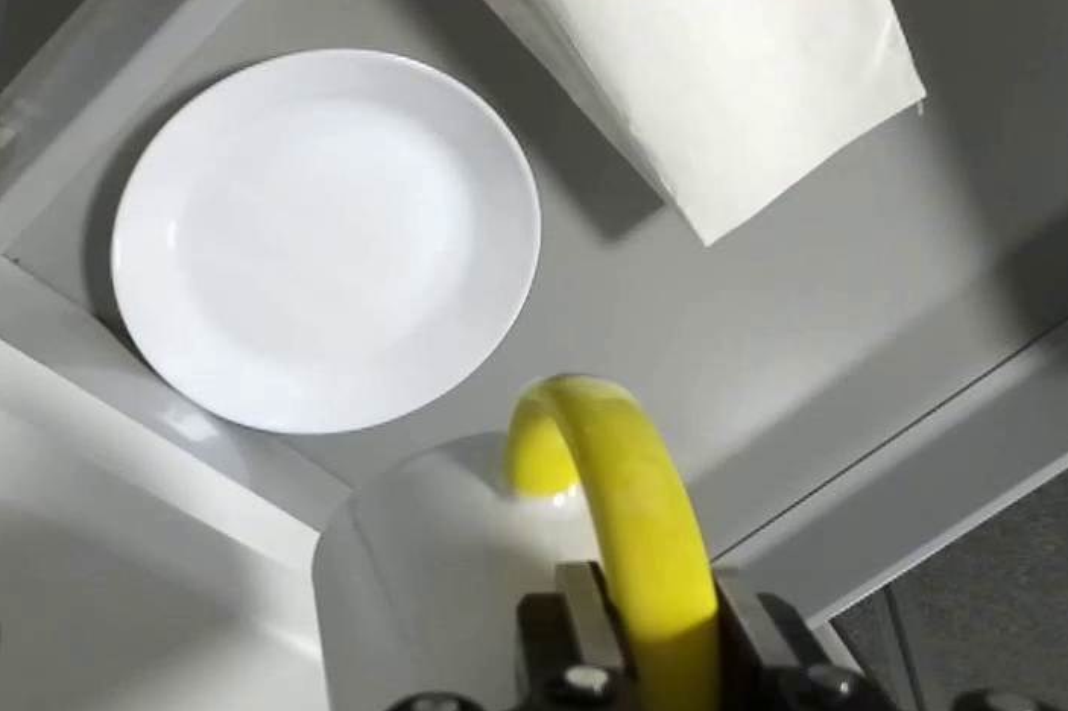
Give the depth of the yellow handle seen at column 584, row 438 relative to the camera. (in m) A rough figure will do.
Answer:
It's about 0.17 meters away.
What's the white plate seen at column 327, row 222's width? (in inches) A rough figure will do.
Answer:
7 inches
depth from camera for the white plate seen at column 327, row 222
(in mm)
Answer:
Looks like 459 millimeters.
